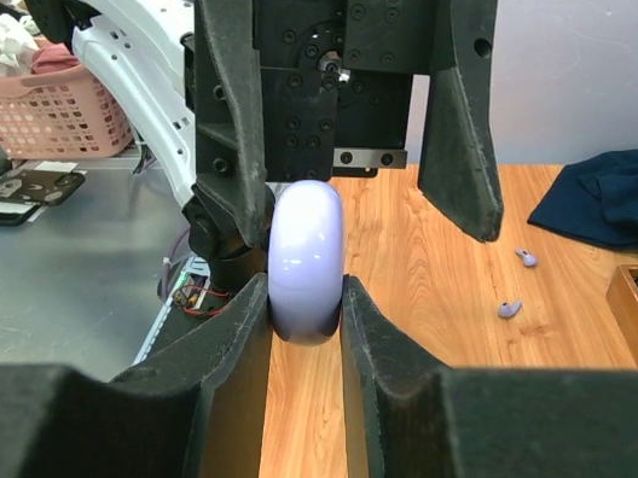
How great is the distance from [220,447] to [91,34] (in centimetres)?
47.2

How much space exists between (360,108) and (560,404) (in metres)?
0.197

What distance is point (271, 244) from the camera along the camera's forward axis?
125 mm

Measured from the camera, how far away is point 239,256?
50.5 centimetres

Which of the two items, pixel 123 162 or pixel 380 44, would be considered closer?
pixel 380 44

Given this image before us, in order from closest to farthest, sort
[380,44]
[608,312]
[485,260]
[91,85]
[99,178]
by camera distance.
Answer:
[380,44]
[608,312]
[485,260]
[91,85]
[99,178]

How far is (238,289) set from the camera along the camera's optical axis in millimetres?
537

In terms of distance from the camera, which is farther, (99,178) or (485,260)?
(99,178)

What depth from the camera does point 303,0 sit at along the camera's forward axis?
195 mm

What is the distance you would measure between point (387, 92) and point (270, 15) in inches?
2.44

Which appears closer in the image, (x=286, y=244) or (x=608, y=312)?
(x=286, y=244)

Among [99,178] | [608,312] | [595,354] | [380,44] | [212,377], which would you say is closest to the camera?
[212,377]

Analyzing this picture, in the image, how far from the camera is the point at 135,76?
0.449 m

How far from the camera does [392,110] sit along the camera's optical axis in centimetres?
21.8

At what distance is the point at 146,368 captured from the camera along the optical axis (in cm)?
7.8

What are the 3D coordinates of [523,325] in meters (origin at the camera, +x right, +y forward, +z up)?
(0.214, 0.488, -0.090)

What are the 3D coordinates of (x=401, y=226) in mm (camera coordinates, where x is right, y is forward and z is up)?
(111, 629, 17)

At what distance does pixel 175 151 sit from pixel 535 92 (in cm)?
51.9

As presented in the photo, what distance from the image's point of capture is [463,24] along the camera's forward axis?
177mm

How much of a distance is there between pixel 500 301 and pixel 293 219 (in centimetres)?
44.9

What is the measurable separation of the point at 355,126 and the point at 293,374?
31.7cm

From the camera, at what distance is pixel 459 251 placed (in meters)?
0.581

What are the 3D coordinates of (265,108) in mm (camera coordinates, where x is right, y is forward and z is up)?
(-23, 200, 56)
